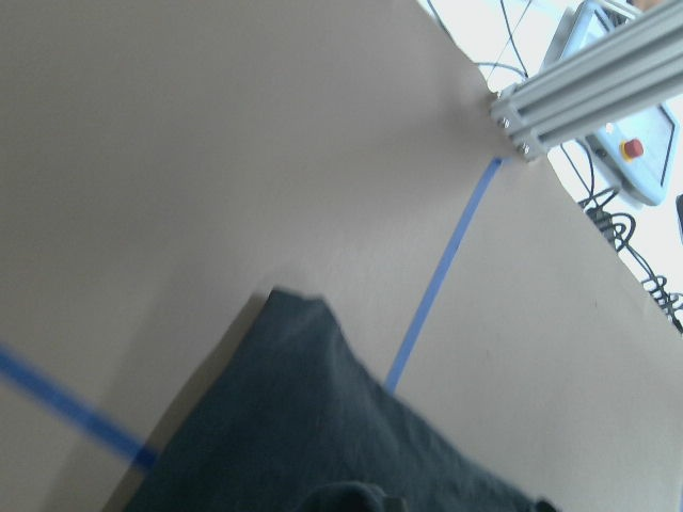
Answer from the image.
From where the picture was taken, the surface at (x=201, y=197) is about 0.292 metres away.
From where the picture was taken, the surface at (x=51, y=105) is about 0.258 metres away.
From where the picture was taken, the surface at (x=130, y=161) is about 0.275 metres away.
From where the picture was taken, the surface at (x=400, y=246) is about 0.371 metres away.
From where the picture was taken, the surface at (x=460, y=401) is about 0.374 metres away.
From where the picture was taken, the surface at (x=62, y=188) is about 0.253 metres away.
